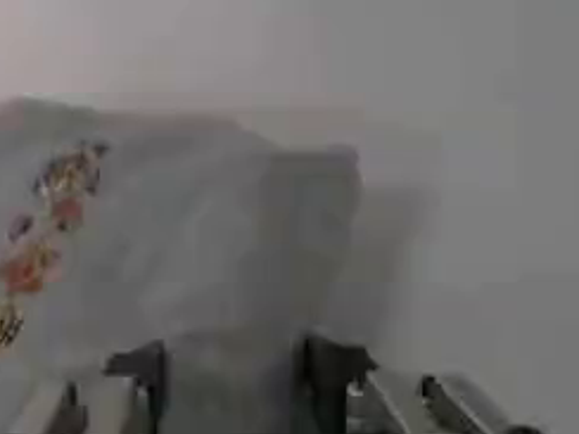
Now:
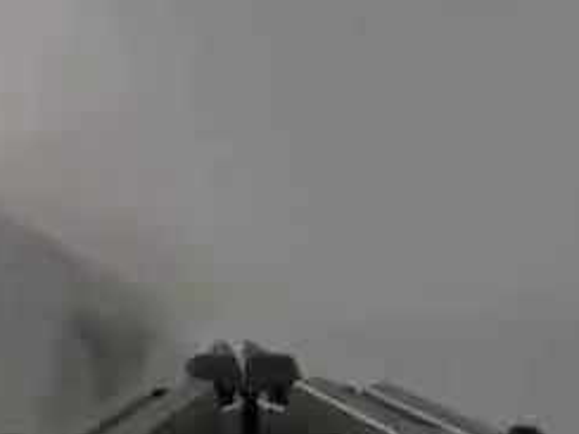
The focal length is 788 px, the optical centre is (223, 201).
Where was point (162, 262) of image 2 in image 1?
out of view
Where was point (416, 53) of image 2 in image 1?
out of view
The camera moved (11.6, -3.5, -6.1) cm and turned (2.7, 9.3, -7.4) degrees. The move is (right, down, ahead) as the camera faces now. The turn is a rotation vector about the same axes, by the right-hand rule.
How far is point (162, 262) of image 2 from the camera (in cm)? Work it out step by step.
In image 1: out of view, so can't triangulate
Estimated depth: about 31.0 cm
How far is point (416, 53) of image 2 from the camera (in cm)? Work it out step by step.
In image 1: out of view, so can't triangulate
Estimated depth: about 34.3 cm
